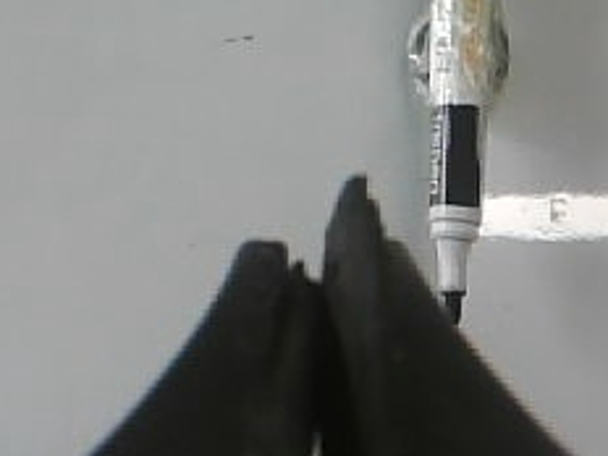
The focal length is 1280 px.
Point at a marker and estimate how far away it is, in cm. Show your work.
Pixel: (462, 69)
Opposite edges: (425, 82), (501, 82)
Size in the image = 501 - 425 = 76 px
Real size ≈ 2.1 cm
Depth = focal length × real size / size in the image = 1280 × 2.1 / 76 = 35.4 cm
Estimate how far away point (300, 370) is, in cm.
10.6
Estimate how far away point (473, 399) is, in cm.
9.2
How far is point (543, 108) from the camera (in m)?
0.377
